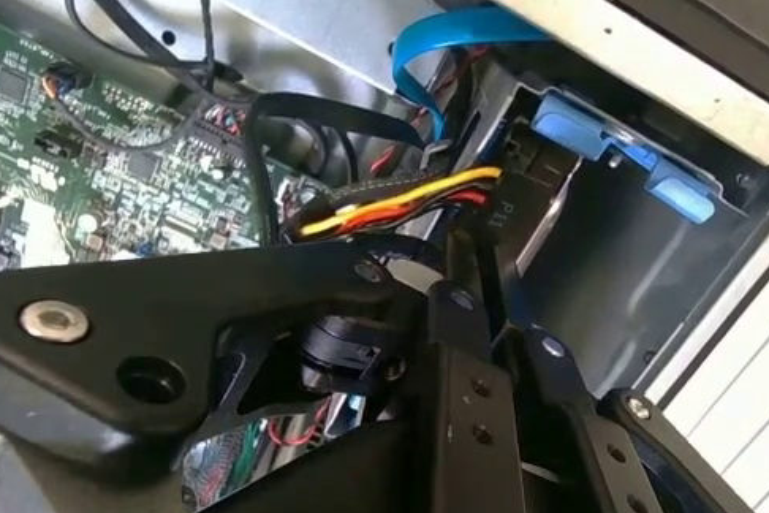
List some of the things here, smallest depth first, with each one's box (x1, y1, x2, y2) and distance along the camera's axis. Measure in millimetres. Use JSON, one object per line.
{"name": "blue flat cable", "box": [392, 6, 551, 141], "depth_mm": 137}
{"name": "blue plastic latch", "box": [532, 92, 718, 225], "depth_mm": 138}
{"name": "yellow and red wire", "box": [299, 166, 502, 239], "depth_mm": 142}
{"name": "black cable", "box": [293, 120, 332, 177], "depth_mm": 277}
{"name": "black cable", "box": [335, 128, 361, 184], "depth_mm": 283}

